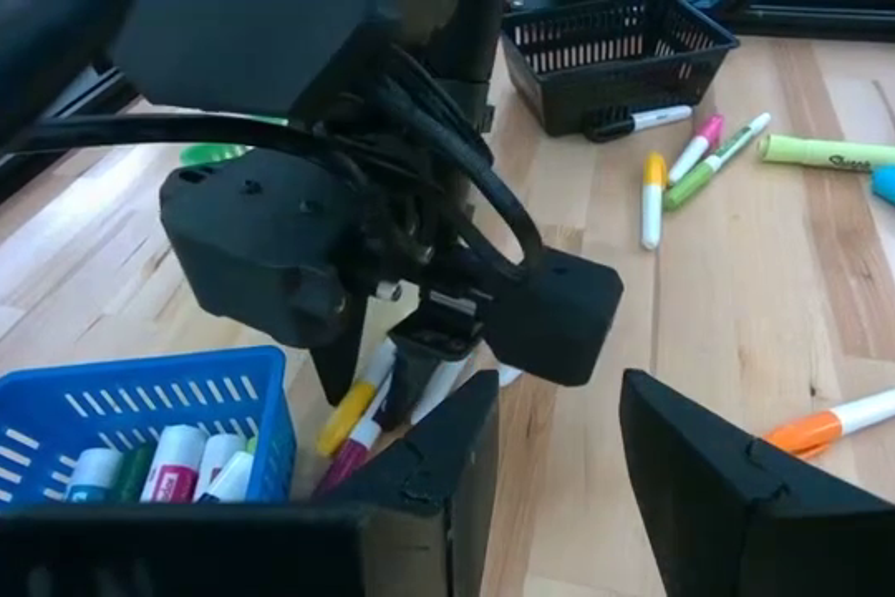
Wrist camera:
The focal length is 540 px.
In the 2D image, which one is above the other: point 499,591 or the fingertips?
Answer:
the fingertips
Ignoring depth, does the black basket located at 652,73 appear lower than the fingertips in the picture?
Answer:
no
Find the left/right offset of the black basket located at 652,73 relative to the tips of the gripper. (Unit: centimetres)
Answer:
right by 8.6 centimetres
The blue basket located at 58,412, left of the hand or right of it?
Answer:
left
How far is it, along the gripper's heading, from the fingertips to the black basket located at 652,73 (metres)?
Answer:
around 0.316 metres
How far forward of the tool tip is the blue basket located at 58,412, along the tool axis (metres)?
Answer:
around 0.091 metres
